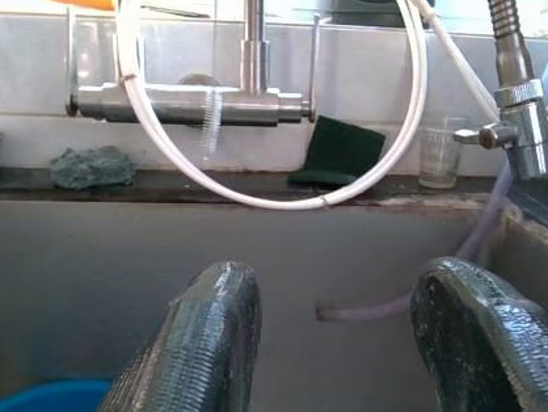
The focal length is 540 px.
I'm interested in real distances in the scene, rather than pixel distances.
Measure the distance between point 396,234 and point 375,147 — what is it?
0.258 ft

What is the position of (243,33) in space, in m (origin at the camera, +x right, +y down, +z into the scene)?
(-0.024, -0.135, 0.427)

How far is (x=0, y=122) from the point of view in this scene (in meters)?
0.448

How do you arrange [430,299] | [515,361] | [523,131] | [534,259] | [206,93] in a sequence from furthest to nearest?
1. [206,93]
2. [534,259]
3. [523,131]
4. [430,299]
5. [515,361]

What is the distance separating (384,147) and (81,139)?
254 mm

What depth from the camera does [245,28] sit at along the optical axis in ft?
1.335

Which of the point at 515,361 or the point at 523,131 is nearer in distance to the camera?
the point at 515,361

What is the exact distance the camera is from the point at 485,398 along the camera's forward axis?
0.220 ft

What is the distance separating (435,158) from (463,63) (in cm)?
8.5

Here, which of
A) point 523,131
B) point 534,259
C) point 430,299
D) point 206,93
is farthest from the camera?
point 206,93

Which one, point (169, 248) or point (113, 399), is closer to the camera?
point (113, 399)

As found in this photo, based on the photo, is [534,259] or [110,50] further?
[110,50]

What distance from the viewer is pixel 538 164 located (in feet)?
0.927

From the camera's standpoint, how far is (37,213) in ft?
1.333

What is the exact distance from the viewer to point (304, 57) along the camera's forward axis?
43.4 centimetres

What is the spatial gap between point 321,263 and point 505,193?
0.157 metres

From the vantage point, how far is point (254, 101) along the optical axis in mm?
409

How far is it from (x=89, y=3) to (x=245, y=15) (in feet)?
0.476

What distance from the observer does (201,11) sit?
1.450 feet

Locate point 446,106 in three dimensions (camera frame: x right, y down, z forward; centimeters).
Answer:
(15.0, -8.6, 45.8)

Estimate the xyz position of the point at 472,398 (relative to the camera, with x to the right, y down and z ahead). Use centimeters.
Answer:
(2.8, 2.7, 7.1)

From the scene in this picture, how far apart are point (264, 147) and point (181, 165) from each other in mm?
88

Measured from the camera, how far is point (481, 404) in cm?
6.8
